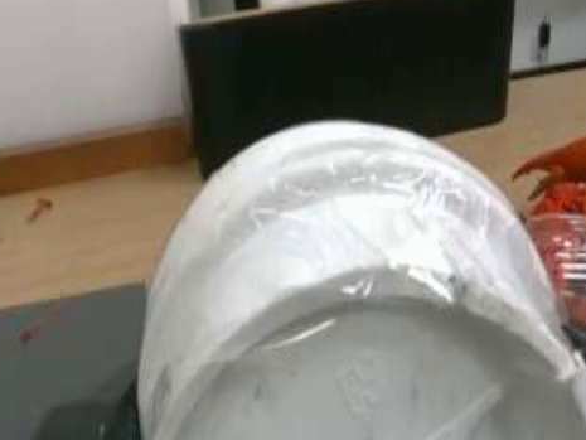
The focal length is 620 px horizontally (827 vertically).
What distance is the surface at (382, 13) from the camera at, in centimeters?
41.9 centimeters
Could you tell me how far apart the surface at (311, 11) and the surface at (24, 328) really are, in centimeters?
22.8 centimeters
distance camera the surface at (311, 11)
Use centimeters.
40.6 centimeters
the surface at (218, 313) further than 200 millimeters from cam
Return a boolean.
false
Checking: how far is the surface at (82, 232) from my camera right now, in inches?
15.0 inches
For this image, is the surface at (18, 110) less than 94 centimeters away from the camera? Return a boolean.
true
